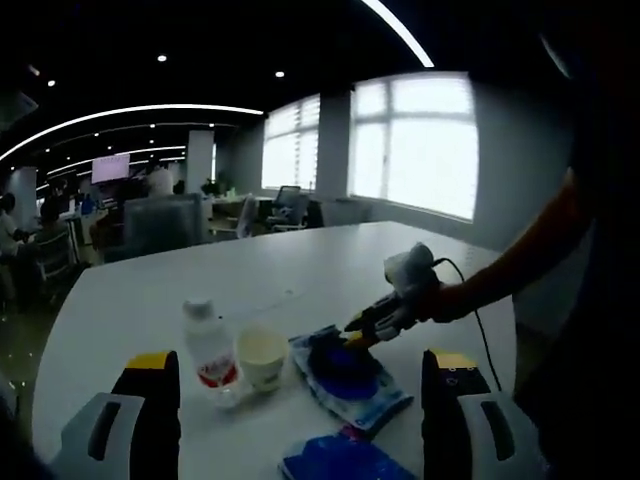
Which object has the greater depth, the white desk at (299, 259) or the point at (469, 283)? The white desk at (299, 259) is the more distant one.
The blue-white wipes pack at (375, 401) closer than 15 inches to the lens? Yep.
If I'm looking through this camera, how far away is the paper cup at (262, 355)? It's roughly 251 millimeters from the lens.
